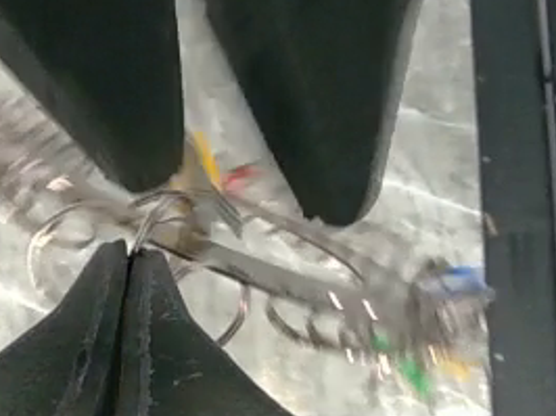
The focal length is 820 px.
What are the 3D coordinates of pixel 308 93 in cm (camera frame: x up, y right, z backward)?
(1.3, 0.3, -9.3)

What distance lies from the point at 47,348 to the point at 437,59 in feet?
1.143

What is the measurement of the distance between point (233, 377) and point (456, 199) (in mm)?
333

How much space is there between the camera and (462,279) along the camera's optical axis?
0.407m

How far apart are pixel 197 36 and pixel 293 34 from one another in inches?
13.98

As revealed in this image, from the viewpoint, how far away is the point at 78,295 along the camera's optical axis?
114 millimetres

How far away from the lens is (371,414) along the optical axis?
0.409 m

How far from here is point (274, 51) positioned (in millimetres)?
89

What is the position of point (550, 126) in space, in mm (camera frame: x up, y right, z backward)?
(39, 127, -405)

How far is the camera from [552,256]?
15.89 inches

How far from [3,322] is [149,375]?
381mm

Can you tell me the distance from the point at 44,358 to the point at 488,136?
0.348 m

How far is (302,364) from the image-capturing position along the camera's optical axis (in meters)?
0.415

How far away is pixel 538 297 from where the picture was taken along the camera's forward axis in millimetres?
404

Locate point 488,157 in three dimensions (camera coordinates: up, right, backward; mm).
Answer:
(25, 100, -410)

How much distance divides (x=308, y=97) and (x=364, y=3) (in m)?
0.013

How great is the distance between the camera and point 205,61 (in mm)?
430

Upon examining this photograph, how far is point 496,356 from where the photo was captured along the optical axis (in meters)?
0.405
